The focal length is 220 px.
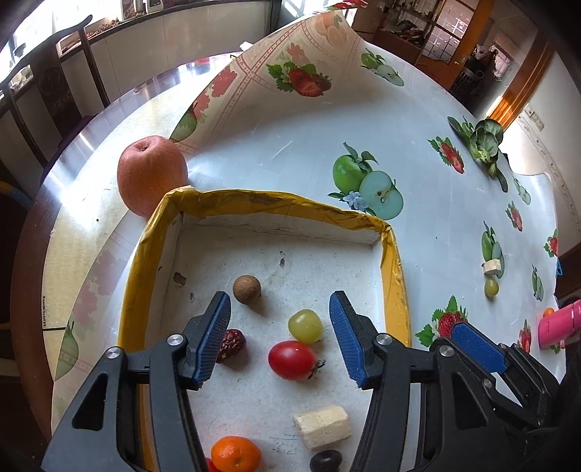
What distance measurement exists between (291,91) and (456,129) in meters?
0.33

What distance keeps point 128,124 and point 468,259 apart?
0.57 meters

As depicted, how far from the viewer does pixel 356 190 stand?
0.755 feet

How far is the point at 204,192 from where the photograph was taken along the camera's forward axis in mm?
153

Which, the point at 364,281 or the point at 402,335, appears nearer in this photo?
the point at 402,335

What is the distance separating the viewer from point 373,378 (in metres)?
0.06

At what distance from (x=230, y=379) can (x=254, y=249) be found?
0.11 metres

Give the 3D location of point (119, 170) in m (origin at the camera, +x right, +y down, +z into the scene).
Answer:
(-0.136, -0.057, 0.148)

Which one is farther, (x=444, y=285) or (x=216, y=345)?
(x=444, y=285)

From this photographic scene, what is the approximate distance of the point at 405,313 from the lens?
14.2cm

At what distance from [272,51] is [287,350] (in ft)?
1.09

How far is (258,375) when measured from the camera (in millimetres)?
146

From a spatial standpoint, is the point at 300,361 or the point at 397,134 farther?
the point at 397,134

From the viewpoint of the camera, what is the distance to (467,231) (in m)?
0.23

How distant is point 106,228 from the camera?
21.1 centimetres

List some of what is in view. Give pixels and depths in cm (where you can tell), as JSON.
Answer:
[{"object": "green grape", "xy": [305, 326], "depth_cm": 14.8}, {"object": "big apple", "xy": [153, 175], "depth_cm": 15.4}, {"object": "worktop", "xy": [436, 218], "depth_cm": 23.2}, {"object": "dark red date", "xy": [231, 340], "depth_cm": 14.0}, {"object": "dark round fruit", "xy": [326, 461]}, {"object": "little brown round fruit", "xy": [247, 289], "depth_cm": 15.3}]

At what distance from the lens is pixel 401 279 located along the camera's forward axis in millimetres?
154

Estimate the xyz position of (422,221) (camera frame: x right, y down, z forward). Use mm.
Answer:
(170, -20, 228)
